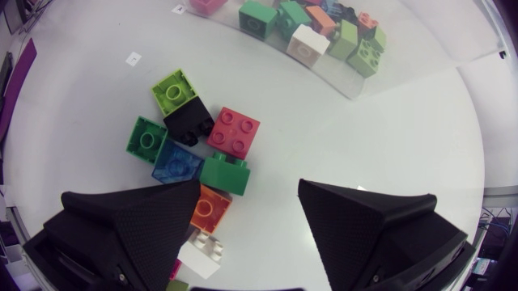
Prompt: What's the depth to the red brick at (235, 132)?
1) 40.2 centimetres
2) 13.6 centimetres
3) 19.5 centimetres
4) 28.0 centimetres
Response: 2)

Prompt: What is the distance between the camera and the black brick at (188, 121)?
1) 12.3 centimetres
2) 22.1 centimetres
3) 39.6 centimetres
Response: 1)

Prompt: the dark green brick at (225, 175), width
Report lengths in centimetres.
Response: 1.9 centimetres

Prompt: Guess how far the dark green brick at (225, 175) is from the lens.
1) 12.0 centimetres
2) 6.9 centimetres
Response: 1)

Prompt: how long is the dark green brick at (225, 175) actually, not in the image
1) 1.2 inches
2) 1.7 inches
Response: 1)

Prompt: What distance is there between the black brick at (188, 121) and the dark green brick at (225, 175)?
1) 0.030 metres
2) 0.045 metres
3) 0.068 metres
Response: 2)

